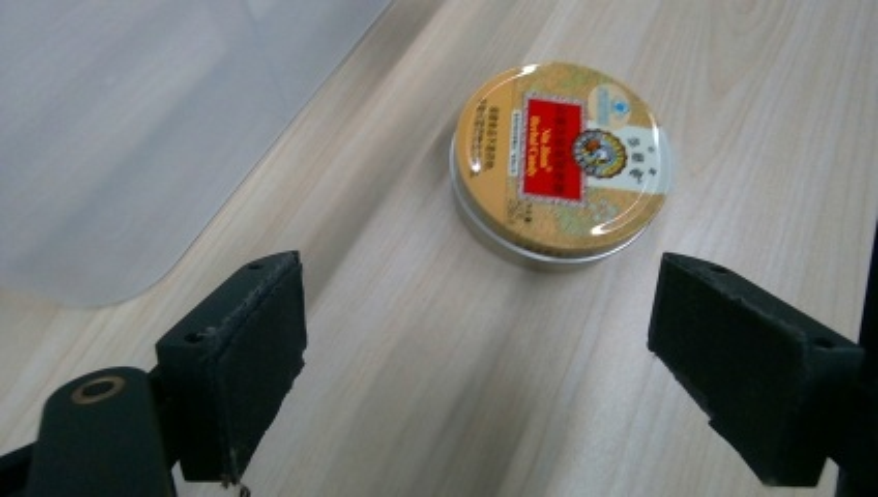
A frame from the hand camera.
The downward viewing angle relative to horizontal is 69 deg.
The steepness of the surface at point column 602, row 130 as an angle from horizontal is 2 deg.
